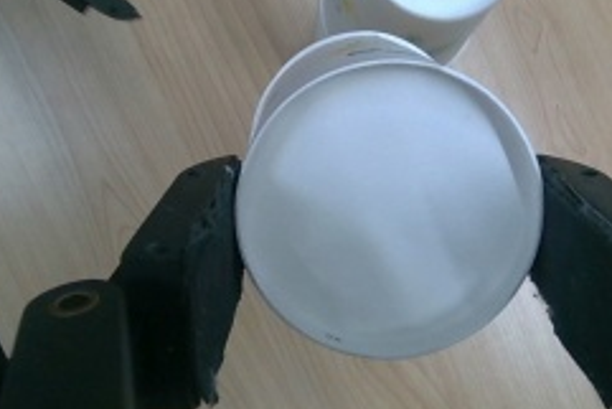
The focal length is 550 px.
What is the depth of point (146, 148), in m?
0.34
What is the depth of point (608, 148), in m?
0.36
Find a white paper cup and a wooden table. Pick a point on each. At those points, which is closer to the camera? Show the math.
White paper cup: at (387, 209), depth ≈ 9.0 cm
Wooden table: at (115, 115), depth ≈ 34.1 cm
Compare the depths: 9.0 < 34.1
Closer: white paper cup
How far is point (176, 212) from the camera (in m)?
0.08
